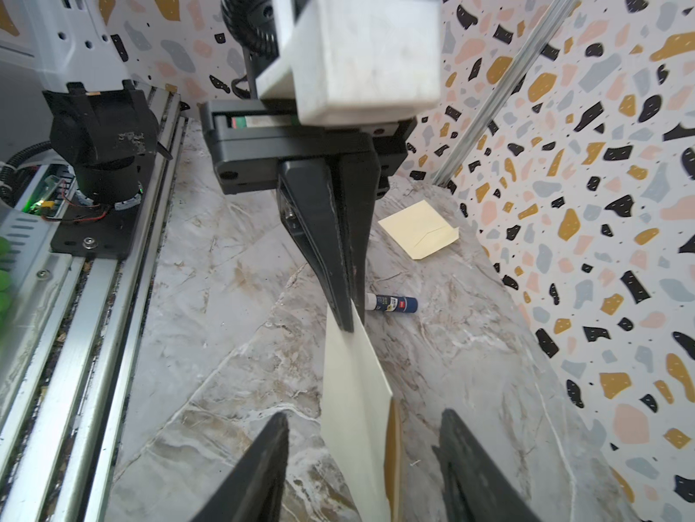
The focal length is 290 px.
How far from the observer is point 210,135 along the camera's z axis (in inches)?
4.91

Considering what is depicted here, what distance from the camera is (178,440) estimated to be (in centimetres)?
29.6

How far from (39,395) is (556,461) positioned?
2.169 feet

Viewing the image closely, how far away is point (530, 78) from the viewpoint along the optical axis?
0.699 m

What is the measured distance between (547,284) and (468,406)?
0.359 meters

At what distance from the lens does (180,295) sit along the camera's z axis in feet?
1.259

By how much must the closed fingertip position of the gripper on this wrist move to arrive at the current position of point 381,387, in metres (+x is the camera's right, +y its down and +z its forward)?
(0.010, 0.001, 0.031)

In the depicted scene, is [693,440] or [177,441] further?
[693,440]

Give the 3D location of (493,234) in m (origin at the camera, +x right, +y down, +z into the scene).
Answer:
(0.393, -0.067, 0.763)

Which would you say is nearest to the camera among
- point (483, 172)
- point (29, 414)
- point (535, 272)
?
point (29, 414)

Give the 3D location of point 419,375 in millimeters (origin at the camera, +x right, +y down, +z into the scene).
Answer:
(112, 164, 446)

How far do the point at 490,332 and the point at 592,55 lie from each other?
1.917 feet

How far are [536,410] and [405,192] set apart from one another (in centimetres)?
53.4

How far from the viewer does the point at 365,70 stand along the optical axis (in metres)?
0.068

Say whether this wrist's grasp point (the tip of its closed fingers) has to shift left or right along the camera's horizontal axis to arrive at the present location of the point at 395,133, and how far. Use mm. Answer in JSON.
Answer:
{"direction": "right", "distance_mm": 21}

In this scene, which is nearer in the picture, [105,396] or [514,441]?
[105,396]

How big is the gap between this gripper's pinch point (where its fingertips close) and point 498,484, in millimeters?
43

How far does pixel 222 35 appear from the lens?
0.574 metres

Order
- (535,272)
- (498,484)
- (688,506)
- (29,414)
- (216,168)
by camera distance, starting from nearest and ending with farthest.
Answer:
(498,484) < (216,168) < (29,414) < (688,506) < (535,272)

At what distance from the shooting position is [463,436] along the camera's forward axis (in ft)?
0.256

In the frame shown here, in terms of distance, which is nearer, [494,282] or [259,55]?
[259,55]

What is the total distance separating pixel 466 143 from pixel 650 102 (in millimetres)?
404

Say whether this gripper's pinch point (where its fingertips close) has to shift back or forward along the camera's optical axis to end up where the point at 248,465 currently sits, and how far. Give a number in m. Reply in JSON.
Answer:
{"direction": "back", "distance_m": 0.022}

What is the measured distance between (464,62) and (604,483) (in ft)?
2.759

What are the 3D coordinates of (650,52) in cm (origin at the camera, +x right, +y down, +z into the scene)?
(55.3, -35.5, 49.6)

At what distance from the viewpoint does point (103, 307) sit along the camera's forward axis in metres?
0.343

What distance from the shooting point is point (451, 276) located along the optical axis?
0.631 meters
